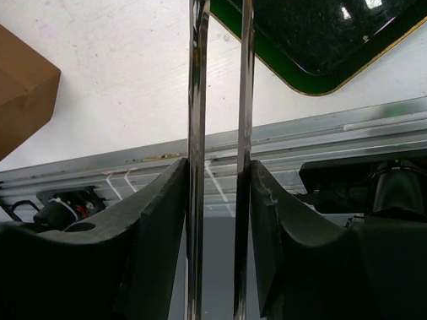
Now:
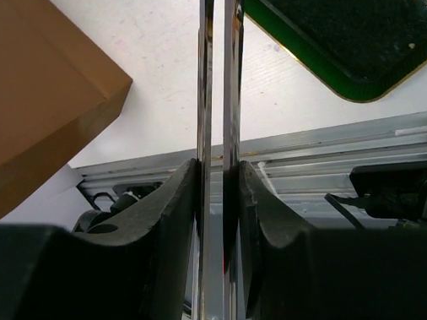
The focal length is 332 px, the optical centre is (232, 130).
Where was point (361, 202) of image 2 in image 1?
[310, 198]
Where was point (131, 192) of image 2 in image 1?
[59, 199]
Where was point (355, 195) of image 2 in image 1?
[304, 191]
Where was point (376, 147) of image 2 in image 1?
[326, 142]
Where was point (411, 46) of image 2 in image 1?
[364, 38]
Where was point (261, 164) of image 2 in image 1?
[207, 162]
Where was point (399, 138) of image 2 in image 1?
[347, 132]
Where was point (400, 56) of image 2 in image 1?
[353, 48]
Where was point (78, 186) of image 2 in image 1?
out of view
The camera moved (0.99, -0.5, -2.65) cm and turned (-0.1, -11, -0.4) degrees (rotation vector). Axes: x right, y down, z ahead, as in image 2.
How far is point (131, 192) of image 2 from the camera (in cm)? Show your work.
Match in image 1: (59, 199)
Lens distortion: small
With the camera's turn undone = (59, 199) rotated by (0.1, 11, 0.4) degrees = (133, 192)
Shift in x = 133 - 131 = 2 px, too small to triangulate
Depth by eye ≈ 73.4 cm
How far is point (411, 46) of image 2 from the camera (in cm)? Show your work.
Match in image 1: (364, 38)
Lens distortion: small
With the camera's turn undone = (364, 38) rotated by (0.1, 11, 0.4) degrees = (446, 29)
Shift in x = 446 - 411 = 35 px
Pixels from centre = 446 - 232 = 214 px
Depth = (focal length · move right - pixels from centre · move ahead) / shift = (332 · 0.99 - 214 · (-2.65)) / 35 = (328.68 - (-567.1)) / 35 = 895.78 / 35 = 25.6 cm
